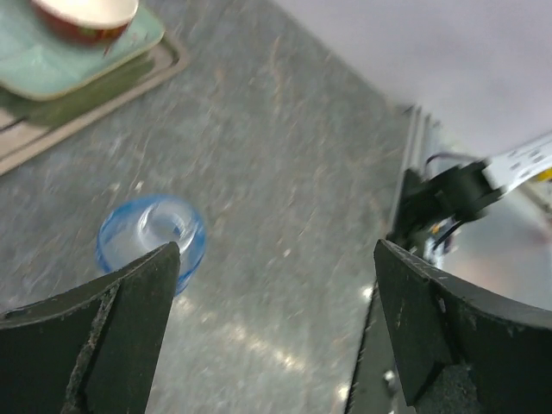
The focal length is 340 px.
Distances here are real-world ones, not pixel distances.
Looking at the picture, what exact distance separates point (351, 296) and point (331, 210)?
133 millimetres

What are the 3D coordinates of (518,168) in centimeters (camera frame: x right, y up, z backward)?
(34.2, 5.7, -48.1)

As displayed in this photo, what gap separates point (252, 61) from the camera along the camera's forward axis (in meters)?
0.570

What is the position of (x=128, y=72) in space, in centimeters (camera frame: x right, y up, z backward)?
(-20.0, 17.9, -44.0)

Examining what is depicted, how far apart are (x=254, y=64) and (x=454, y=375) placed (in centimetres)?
57.4

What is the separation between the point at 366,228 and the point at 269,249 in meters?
0.188

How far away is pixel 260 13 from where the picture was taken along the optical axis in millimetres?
635

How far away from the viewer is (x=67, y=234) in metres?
0.336

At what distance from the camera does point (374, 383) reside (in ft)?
1.456

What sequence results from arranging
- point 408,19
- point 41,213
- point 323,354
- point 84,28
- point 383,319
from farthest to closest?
point 408,19 > point 383,319 > point 323,354 > point 84,28 > point 41,213

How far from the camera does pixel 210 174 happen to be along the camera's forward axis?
17.52 inches

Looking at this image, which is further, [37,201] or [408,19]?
[408,19]

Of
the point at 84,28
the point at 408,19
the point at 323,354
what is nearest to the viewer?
the point at 84,28

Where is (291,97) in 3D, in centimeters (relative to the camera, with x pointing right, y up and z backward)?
(1.8, 19.3, -58.5)

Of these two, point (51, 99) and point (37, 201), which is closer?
point (37, 201)

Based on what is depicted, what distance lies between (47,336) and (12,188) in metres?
0.343

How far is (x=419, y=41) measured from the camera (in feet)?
2.226

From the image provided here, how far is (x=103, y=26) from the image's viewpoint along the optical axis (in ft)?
1.208

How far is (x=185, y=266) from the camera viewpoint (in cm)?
20.8

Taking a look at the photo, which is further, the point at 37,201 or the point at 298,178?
the point at 298,178

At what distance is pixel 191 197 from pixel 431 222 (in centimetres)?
40.8

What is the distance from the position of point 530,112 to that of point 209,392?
2.652ft

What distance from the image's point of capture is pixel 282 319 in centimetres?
41.6
